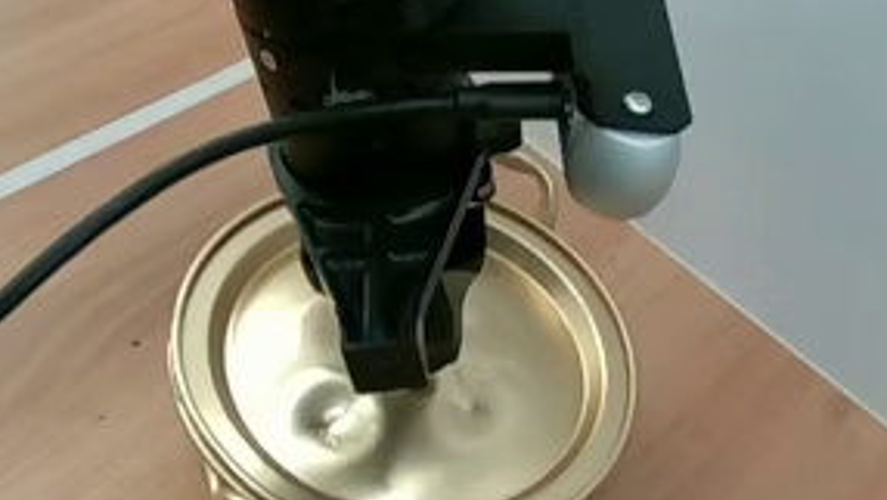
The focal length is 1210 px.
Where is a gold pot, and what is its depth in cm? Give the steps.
Location: (376, 489)
Opposite edges: (174, 390), (632, 403)
Size in pixels = √((632 − 174)² + (403 − 390)²) = 458 px
Actual size ≈ 16.4 cm
Depth = focal length × actual size / size in pixels = 1210 × 16.4 / 458 = 43.3 cm
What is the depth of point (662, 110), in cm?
28.3
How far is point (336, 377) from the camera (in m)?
0.426
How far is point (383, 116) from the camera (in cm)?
30.5
